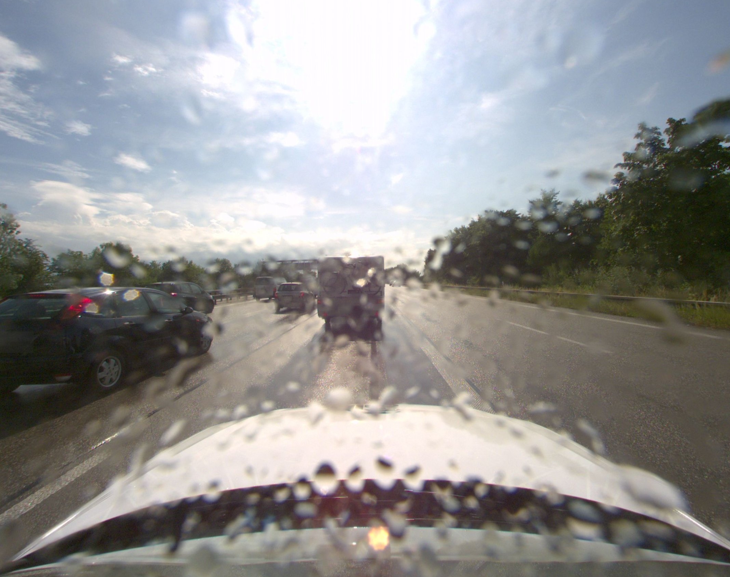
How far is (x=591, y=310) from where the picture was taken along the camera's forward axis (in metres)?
15.2

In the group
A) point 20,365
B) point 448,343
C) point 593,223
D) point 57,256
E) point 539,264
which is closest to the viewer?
point 20,365

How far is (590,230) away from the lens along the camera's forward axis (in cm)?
2934

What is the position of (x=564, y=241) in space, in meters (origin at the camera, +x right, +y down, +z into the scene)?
(17.93, -4.20, 29.38)

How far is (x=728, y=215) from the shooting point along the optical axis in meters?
13.0

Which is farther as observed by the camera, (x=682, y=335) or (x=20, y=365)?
(x=682, y=335)

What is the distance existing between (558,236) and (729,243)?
1795 centimetres

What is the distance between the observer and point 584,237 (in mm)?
30260

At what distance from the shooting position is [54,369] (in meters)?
3.97

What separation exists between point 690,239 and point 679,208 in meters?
1.91

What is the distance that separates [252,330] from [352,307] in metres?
3.14

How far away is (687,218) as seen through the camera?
13.1 metres

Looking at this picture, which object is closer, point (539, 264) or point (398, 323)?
point (398, 323)

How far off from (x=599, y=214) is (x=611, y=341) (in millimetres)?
27578

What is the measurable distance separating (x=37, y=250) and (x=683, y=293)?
68.2 metres

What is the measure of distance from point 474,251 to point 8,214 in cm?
5093

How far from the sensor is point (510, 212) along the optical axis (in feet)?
113

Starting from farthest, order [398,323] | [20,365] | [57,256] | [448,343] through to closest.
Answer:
[57,256] → [398,323] → [448,343] → [20,365]

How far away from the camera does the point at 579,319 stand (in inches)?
484

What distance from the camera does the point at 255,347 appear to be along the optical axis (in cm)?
787

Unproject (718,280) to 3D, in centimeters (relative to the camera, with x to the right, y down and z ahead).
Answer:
(1363, -32, 1261)

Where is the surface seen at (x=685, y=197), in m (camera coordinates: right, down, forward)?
(13.53, -3.79, 13.72)

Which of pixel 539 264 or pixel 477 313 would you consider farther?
pixel 539 264
